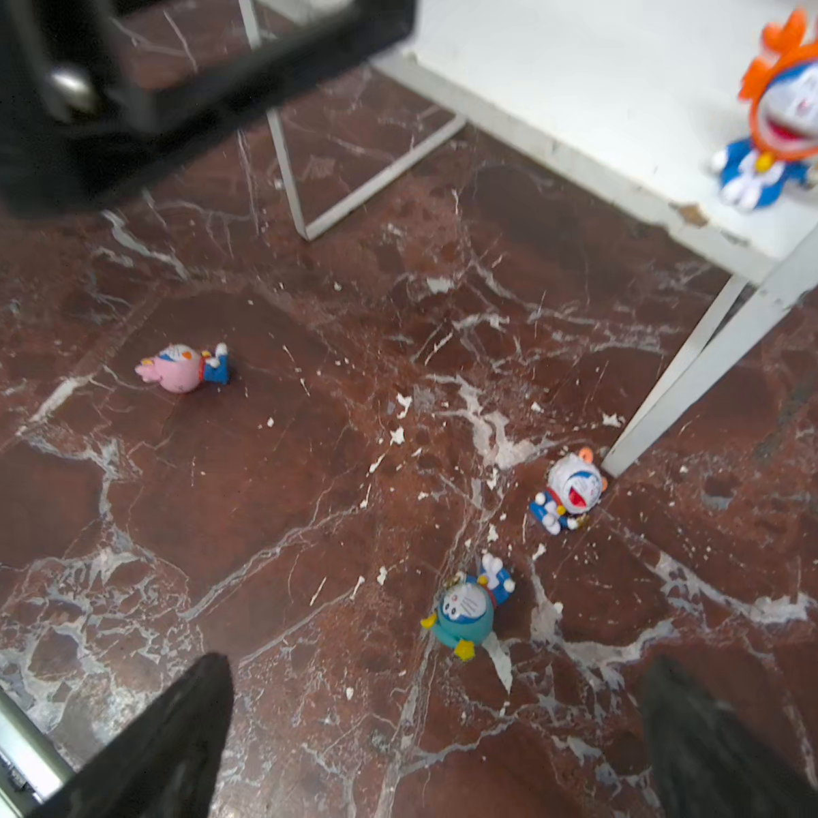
Q: Say right or left: where is the small orange crab-costume plastic figurine at (808, 92) relative to the gripper jaws in the photo?
A: right
Q: Which of these two is farther away from the gripper's fingertips: the pink figurine at (180, 370) or the teal yellow-horned plastic figurine at (462, 615)?
A: the pink figurine
Q: With the small orange crab-costume plastic figurine at (808, 92) as the destination, does the pink figurine at (180, 370) travel closer to the camera or farther from the camera?
A: closer
